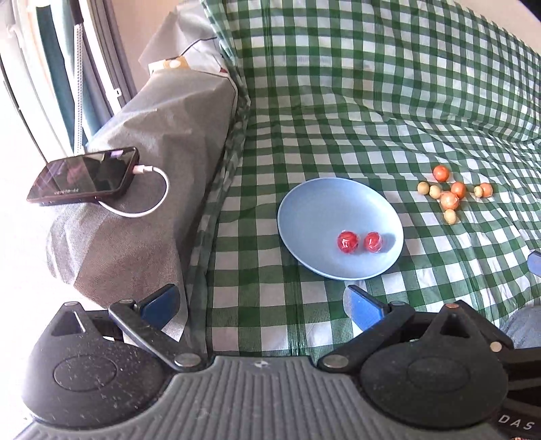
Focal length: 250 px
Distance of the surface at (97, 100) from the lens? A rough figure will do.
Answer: Close to 0.62 metres.
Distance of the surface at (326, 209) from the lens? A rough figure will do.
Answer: Close to 0.41 metres.
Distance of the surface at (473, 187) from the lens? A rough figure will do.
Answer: Close to 0.44 metres.
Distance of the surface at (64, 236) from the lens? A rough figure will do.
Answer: Close to 0.19 metres.
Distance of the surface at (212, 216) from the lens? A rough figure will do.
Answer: Close to 0.38 metres.
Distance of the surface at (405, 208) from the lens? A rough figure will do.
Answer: Close to 0.41 metres.
